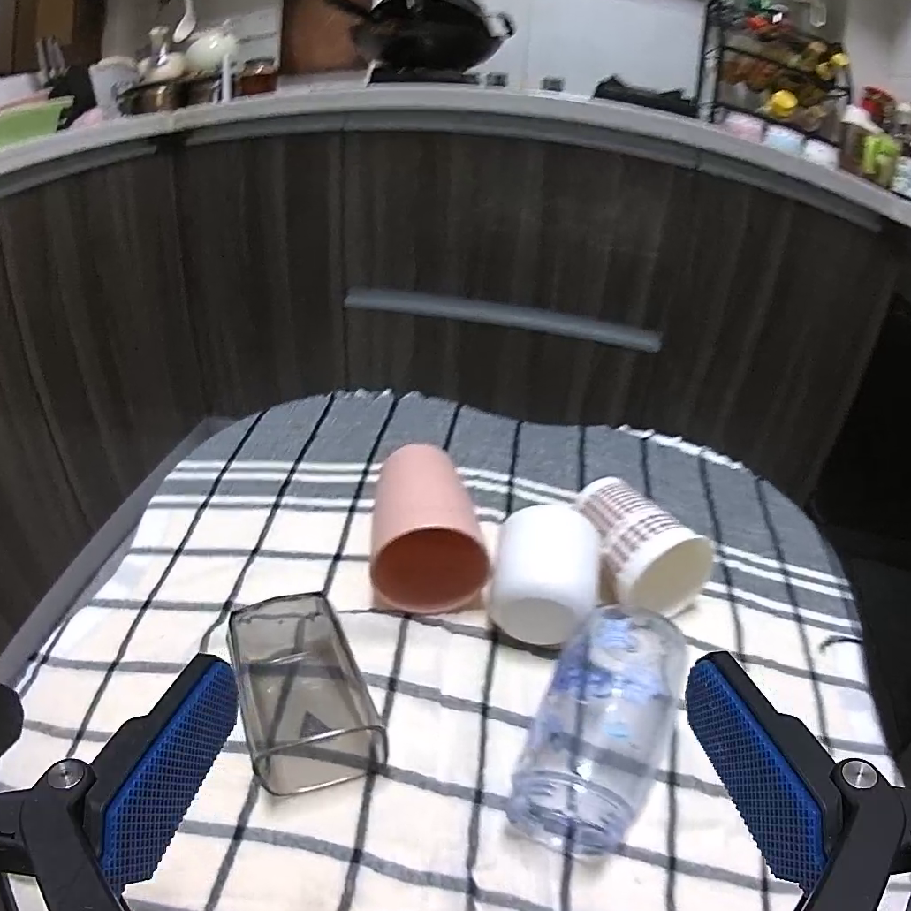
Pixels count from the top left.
**Question:** Direction in the image for moving the patterned paper cup near [656, 558] to the cloth near [376, 909]? Answer up or down.
**Answer:** down

**Question:** Is the white cup near [549, 547] too wide to fit between gripper fingers that open to 3.4 centimetres? Yes or no?
**Answer:** Yes.

**Question:** Across the image, toward the patterned paper cup near [656, 558], which way does the cloth near [376, 909] need to go? Left or right?
**Answer:** right

**Question:** Is the cloth near [376, 909] on the right-hand or left-hand side of the white cup near [549, 547] in this picture?
**Answer:** left

**Question:** With respect to the cloth near [376, 909], where is the patterned paper cup near [656, 558] in depth from the camera: farther or closer?
**Answer:** farther

**Question:** which way does the cloth near [376, 909] move in the image to get to the white cup near [549, 547], up or down?
**Answer:** up

